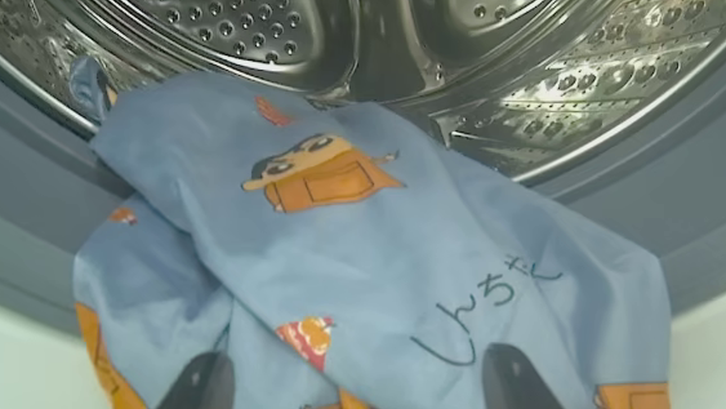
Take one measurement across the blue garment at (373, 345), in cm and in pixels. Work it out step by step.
Real size ≈ 14.9 cm
Endpoints: (89, 351), (669, 340)
Apparent size = √((669 − 89)² + (351 − 340)²) = 580 px
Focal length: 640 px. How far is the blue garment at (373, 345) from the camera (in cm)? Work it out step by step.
Depth = focal length × real size ÷ apparent size = 640 × 14.9 ÷ 580 = 16.4 cm
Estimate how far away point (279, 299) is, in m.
0.16
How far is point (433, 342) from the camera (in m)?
0.16
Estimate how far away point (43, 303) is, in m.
0.17
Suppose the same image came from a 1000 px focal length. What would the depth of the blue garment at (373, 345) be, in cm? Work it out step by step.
Depth = focal length × real size ÷ apparent size = 1000 × 14.9 ÷ 580 = 25.7 cm
